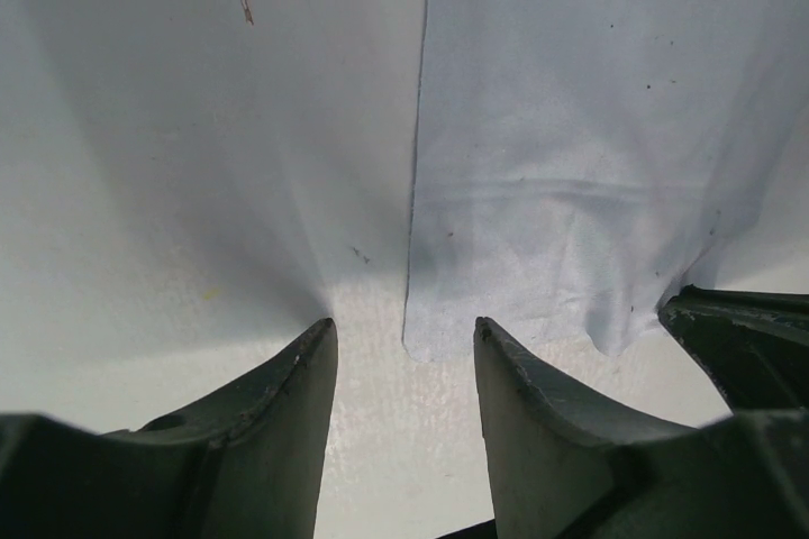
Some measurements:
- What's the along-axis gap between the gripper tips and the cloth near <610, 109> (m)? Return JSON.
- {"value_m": 0.045}
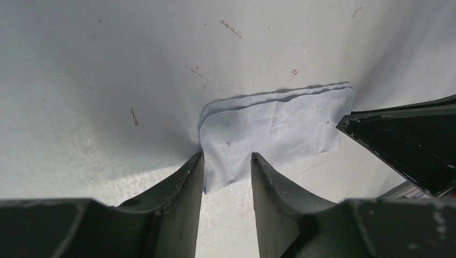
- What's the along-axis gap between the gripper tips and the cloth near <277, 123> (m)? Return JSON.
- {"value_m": 0.031}
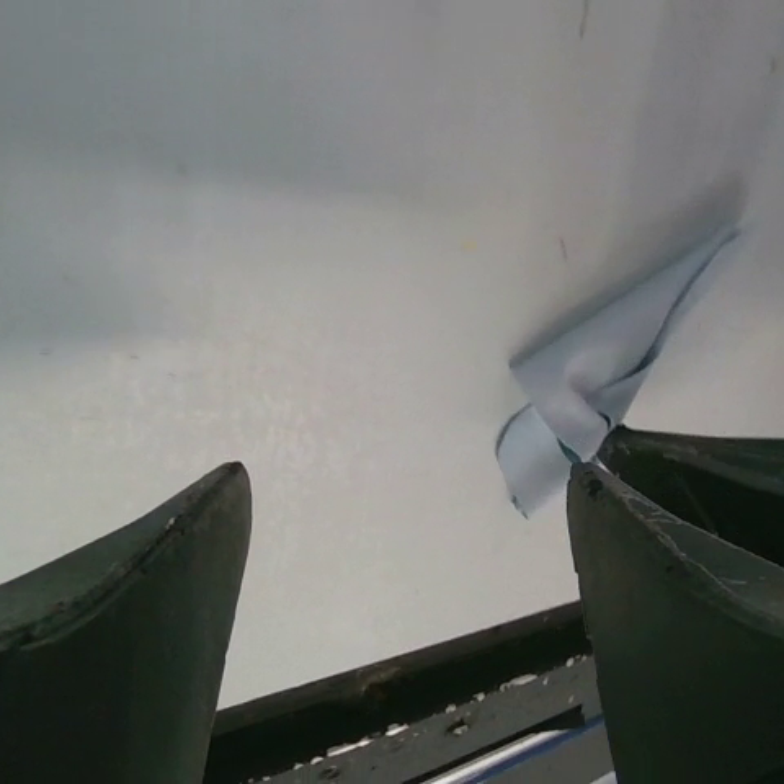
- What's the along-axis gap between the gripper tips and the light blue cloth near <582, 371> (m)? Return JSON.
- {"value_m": 0.098}
